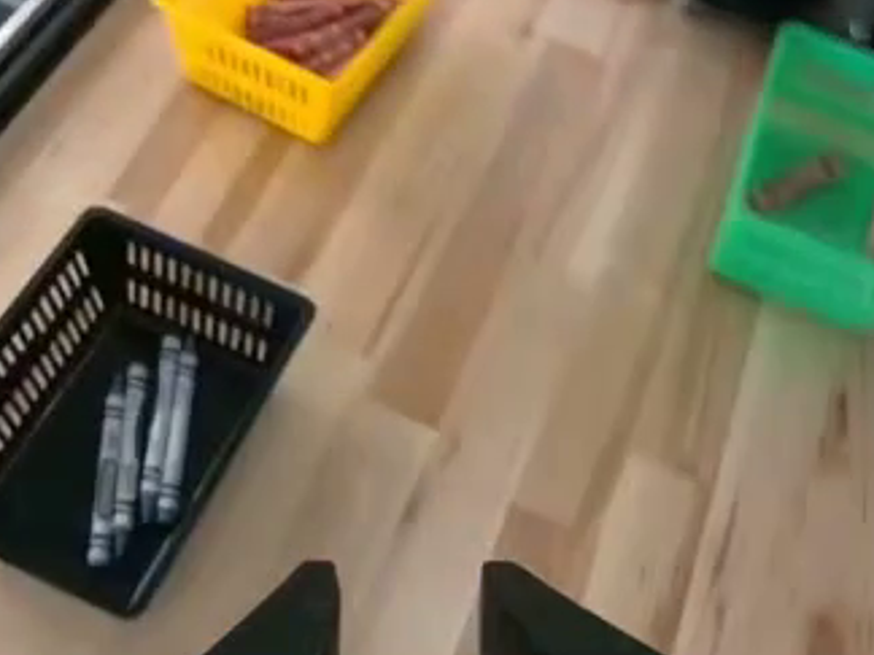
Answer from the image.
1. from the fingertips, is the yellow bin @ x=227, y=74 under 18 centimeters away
No.
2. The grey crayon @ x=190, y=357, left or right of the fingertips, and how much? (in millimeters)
It comes to 79 millimeters left.
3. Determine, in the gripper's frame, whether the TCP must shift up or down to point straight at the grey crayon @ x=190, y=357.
Move down.
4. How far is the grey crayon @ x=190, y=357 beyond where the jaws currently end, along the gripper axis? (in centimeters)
The grey crayon @ x=190, y=357 is 30.1 centimeters ahead.
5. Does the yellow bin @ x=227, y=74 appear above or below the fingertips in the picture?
In the picture, the yellow bin @ x=227, y=74 is above the fingertips.
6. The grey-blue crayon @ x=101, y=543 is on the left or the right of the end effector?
That's left.
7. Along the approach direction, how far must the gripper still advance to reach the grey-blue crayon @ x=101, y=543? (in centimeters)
I'd say 23.5 centimeters.
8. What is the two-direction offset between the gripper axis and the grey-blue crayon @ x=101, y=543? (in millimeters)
Shift 110 millimeters left and 104 millimeters down.
